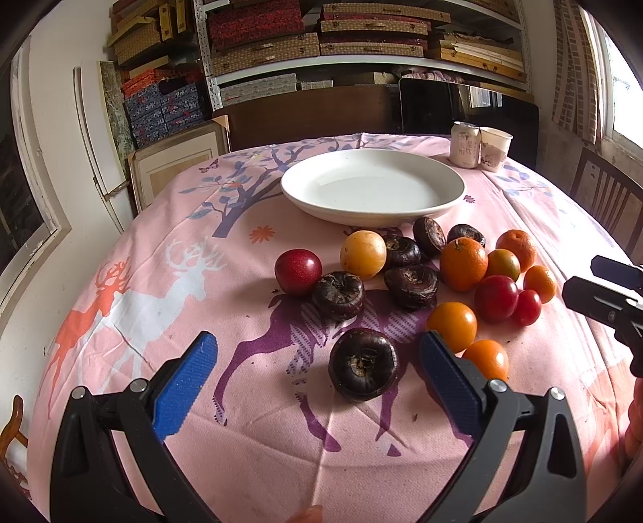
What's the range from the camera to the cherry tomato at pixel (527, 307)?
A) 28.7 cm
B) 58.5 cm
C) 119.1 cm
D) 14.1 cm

D

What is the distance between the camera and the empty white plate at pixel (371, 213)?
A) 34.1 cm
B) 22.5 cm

B

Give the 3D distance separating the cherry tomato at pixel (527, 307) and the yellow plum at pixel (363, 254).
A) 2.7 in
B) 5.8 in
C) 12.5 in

B

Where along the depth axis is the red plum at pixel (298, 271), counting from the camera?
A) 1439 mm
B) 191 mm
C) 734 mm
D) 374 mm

B

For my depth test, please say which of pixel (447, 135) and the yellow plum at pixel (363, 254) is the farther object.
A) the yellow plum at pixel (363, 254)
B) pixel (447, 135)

B

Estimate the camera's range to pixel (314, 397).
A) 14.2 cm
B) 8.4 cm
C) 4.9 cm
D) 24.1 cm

A

